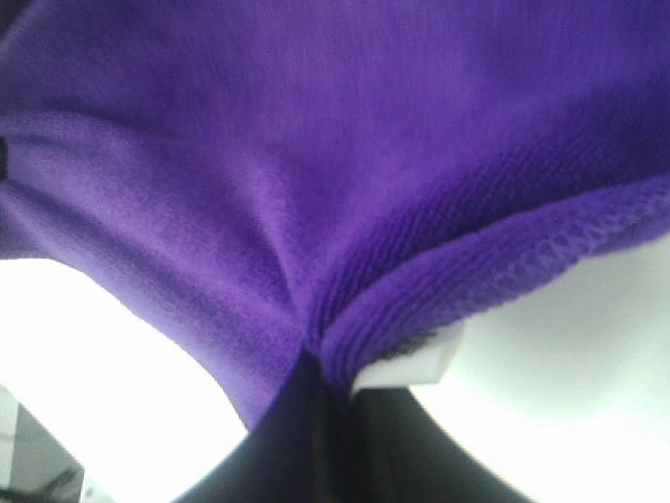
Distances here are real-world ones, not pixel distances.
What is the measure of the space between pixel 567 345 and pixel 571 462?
0.130 feet

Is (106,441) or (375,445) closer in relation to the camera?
(375,445)

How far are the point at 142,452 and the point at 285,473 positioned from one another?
27.0 cm

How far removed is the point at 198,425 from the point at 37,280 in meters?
0.13

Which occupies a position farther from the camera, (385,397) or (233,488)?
(385,397)

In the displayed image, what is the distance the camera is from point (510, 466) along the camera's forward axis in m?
0.19

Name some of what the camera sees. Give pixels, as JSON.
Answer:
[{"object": "small white tag", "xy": [410, 364]}]

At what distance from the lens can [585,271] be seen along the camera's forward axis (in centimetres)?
16.2

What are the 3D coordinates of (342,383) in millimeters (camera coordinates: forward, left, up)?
(96, -1, -22)

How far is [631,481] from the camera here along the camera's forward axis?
0.567ft

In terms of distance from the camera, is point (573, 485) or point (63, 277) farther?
point (63, 277)

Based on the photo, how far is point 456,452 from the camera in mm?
77

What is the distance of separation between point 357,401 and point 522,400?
0.11 meters

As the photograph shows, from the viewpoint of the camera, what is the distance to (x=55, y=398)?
34.5 centimetres

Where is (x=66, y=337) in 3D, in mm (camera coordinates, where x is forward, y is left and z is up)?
(322, 152, -49)

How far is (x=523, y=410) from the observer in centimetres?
18.4

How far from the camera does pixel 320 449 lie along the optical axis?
78mm

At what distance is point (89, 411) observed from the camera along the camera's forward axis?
32.9 centimetres
